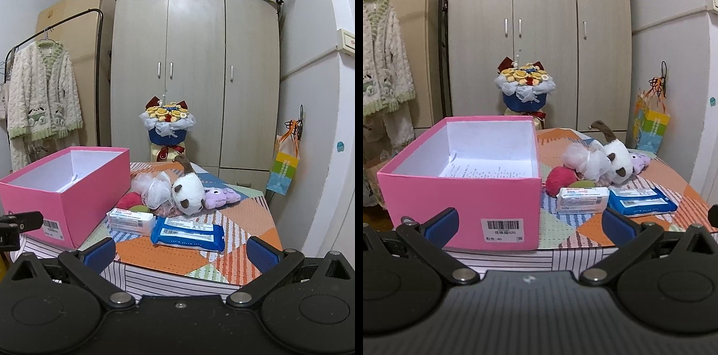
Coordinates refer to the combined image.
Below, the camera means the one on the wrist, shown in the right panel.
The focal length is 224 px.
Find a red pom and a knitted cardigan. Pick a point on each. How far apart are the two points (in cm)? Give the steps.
Red pom: at (560, 178), depth ≈ 38.7 cm
Knitted cardigan: at (367, 71), depth ≈ 79.1 cm
Offset across the image ≈ 91.9 cm
Depth offset = 79.1 − 38.7 = 40.4 cm
Total distance = √(offset across the image² + depth offset²) = √(91.9² + 40.4²) = 100.4 cm
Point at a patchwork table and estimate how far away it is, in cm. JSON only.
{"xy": [585, 233], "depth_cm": 30.0}
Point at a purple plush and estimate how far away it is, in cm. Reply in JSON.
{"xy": [639, 161], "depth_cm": 45.1}
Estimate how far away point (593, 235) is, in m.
0.30
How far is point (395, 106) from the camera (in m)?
1.05
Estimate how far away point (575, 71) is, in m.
1.15
